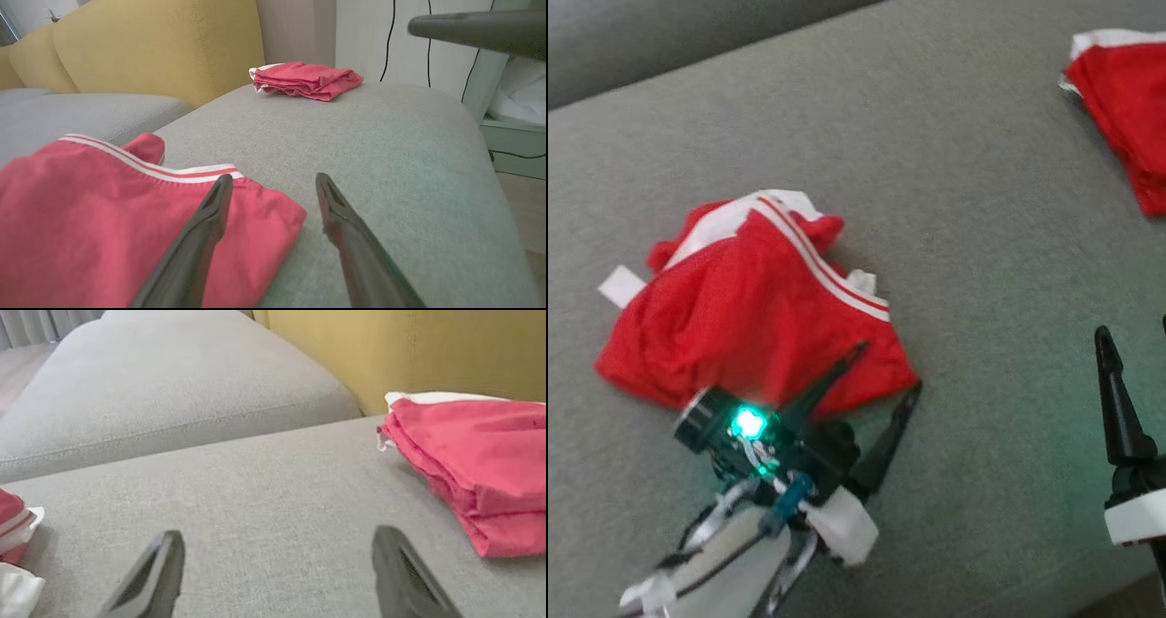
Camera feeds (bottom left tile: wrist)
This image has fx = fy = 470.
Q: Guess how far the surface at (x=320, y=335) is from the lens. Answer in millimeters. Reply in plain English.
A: The estimated depth of the surface at (x=320, y=335) from the camera is 946 mm.
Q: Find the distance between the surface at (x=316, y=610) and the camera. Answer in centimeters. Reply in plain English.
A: Measured from the camera, the surface at (x=316, y=610) is 23.2 cm away.
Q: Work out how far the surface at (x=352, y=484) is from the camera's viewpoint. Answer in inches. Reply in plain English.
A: The surface at (x=352, y=484) has a depth from the camera of 13.6 in.
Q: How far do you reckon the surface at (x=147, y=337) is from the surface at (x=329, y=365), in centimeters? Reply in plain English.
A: Between the surface at (x=147, y=337) and the surface at (x=329, y=365), the distance is 41.1 cm.
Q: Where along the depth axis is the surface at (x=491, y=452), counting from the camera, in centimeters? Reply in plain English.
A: The surface at (x=491, y=452) has a depth from the camera of 28.7 cm.
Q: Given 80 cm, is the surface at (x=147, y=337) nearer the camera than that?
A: no
